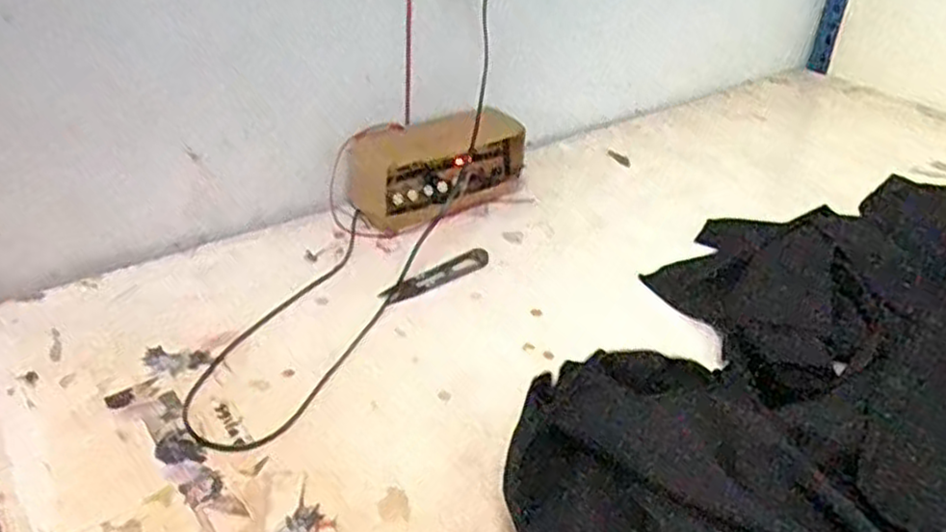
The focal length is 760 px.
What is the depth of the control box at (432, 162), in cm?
80.6
